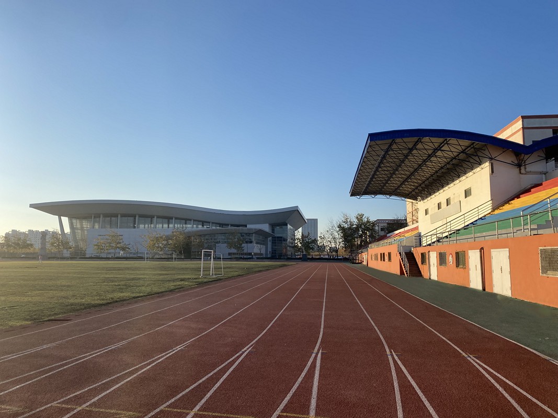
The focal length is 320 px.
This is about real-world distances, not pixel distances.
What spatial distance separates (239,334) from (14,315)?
7817 millimetres

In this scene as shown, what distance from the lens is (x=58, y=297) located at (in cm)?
1420

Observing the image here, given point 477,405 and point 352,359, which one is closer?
point 477,405

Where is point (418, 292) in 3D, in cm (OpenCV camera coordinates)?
(703, 424, 1641)

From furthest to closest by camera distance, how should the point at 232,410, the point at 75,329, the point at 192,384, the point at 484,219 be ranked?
the point at 484,219, the point at 75,329, the point at 192,384, the point at 232,410

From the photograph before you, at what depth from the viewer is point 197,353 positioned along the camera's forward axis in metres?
6.69

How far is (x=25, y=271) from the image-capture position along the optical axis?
3181cm

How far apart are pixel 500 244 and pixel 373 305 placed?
601 centimetres

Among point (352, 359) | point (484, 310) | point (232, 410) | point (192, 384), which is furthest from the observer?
point (484, 310)

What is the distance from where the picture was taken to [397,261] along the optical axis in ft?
96.0

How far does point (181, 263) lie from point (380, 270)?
33871 millimetres

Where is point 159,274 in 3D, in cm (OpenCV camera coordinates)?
(-1068, 583, 2906)

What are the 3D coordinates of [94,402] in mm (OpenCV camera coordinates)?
(-2604, 2733, 4590)

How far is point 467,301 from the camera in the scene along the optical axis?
12.9 m

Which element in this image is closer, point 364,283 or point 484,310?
point 484,310

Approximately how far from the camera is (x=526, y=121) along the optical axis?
28000mm

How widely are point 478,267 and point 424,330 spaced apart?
869 cm

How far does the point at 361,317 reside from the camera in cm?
1050

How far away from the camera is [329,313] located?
11.2 metres

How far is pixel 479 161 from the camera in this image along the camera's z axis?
2383cm

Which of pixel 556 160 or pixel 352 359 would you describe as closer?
pixel 352 359

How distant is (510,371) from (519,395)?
1.05 meters

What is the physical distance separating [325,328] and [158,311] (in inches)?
236
